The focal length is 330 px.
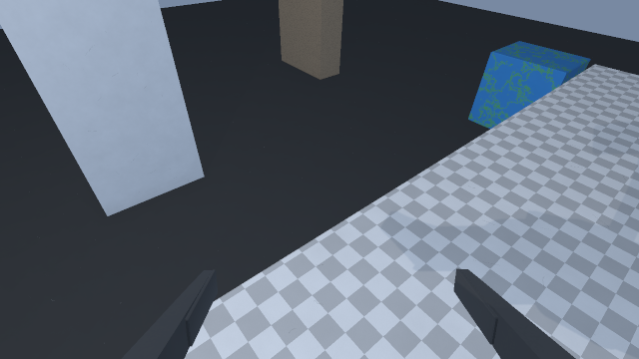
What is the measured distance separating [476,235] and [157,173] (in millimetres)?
1270

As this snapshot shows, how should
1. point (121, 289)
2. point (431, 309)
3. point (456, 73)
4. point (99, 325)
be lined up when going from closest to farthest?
point (431, 309)
point (99, 325)
point (121, 289)
point (456, 73)

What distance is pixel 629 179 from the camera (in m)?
0.380

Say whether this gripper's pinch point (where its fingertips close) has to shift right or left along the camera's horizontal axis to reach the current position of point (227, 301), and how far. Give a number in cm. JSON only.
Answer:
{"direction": "left", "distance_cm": 7.9}

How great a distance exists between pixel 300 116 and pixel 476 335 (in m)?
1.751

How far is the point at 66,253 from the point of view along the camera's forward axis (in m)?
1.126

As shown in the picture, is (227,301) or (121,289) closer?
(227,301)

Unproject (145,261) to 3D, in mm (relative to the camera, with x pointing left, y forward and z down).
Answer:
(586, 1106, 277)

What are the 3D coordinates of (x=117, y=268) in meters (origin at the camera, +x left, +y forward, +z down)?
(0.666, 1.083, 0.294)

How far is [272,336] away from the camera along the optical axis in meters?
0.233

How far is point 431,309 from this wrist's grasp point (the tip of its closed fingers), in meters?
0.140

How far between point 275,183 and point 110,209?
63.7 cm

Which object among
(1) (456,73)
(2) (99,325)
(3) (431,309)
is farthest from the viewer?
(1) (456,73)

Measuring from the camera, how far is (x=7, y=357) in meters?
0.866

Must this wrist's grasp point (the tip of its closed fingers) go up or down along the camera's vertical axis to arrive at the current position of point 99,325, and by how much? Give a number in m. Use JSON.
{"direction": "down", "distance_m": 0.371}

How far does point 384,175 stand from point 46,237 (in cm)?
133.4

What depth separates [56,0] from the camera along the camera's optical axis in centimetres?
86.7

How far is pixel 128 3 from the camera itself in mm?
969

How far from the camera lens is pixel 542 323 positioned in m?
0.244

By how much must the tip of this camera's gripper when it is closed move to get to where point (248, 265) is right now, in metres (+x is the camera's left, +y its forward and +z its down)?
(0.247, 0.953, 0.244)

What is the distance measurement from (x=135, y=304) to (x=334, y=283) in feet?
3.152

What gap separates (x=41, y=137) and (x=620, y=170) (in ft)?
7.257

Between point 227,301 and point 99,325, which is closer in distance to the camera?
point 227,301

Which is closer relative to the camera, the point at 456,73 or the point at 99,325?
the point at 99,325

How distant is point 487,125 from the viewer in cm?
182.8

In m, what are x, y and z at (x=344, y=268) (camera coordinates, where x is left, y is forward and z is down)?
(-0.022, 0.278, 0.076)

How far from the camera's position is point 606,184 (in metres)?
0.372
